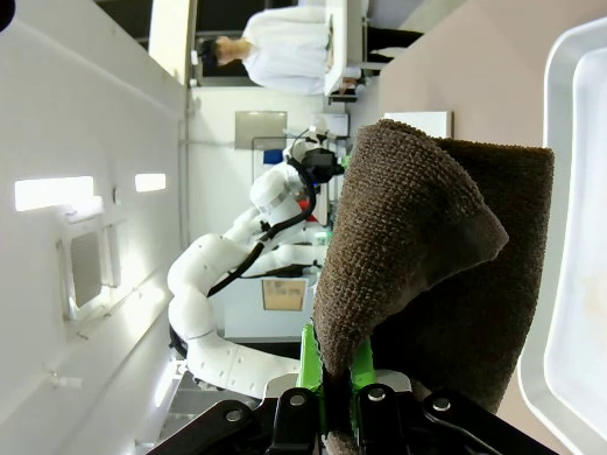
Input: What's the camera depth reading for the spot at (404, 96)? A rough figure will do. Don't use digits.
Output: Three feet.
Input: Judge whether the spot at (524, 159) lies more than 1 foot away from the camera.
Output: No.
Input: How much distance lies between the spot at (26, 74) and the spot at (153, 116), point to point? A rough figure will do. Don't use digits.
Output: Nine feet.
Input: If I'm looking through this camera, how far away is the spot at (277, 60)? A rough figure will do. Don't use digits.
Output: Seven feet.
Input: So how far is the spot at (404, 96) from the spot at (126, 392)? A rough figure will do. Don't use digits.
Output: Twelve feet.
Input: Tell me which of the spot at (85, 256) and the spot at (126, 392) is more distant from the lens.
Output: The spot at (126, 392).
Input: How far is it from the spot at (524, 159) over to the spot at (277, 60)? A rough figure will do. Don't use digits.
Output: Eight feet.
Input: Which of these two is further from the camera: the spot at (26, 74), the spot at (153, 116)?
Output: The spot at (153, 116).
